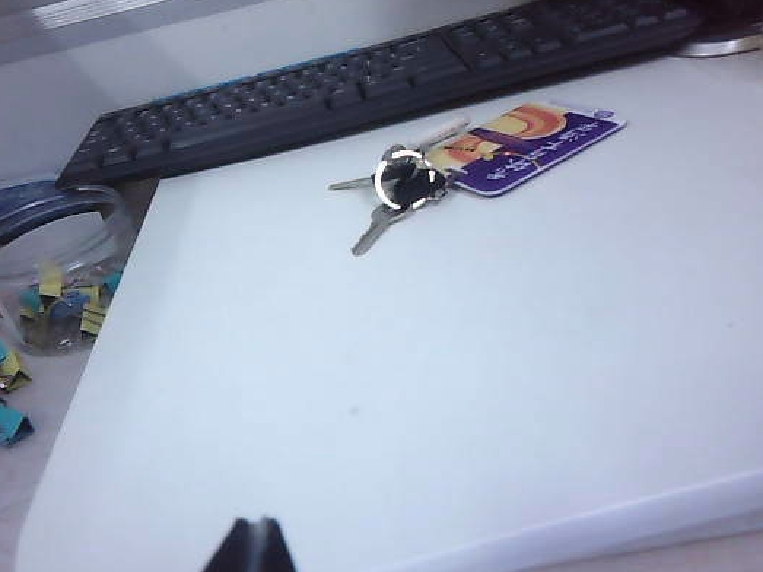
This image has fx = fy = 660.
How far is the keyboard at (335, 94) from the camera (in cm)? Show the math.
Real size ~ 42.7 cm
Endpoints: (67, 164), (677, 6)
Size in the image = sqrt((677 - 67)**2 + (164 - 6)**2) = 630 px
Depth = focal length * real size / size in the image = 660 * 42.7 / 630 = 44.7 cm
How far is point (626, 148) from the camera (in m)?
0.36
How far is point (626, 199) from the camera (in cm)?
31.6
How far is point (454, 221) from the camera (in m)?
0.33
